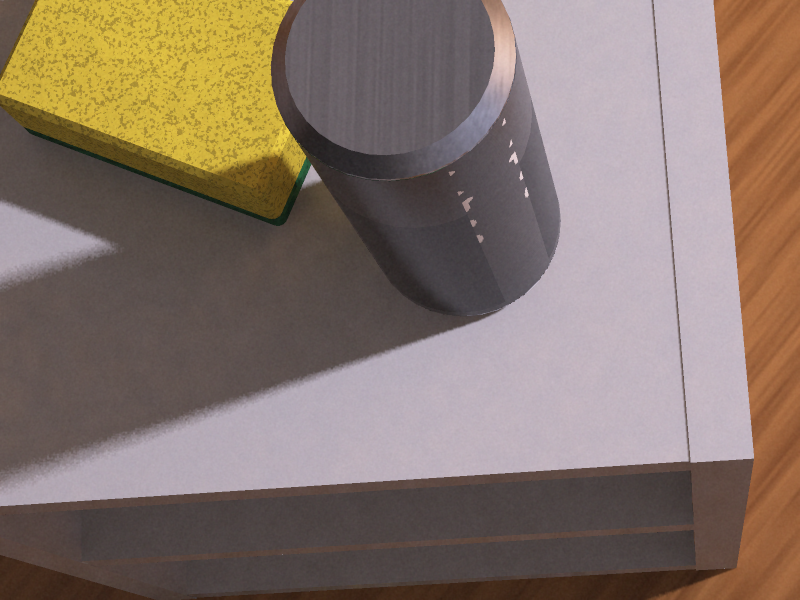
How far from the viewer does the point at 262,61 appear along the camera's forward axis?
0.508 m

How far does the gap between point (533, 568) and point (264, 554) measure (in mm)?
153

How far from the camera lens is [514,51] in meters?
0.391

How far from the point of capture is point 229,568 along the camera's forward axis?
2.599 feet

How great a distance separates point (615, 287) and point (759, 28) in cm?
35.6

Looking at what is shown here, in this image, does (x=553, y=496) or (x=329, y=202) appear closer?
(x=329, y=202)

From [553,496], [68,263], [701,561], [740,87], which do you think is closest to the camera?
[68,263]

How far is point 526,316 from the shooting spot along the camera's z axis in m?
0.511

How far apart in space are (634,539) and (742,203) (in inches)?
6.19

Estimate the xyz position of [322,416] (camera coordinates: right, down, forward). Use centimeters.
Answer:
(-2.1, 3.2, 51.4)

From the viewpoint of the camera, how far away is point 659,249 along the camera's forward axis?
510 millimetres

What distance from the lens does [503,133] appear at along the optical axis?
0.398 meters

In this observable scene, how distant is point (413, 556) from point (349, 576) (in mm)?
28

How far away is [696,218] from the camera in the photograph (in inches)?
20.06

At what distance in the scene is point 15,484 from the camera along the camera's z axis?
523 mm

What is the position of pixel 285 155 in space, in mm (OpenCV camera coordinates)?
(-31, -39, 507)

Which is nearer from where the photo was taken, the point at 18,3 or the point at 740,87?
the point at 18,3
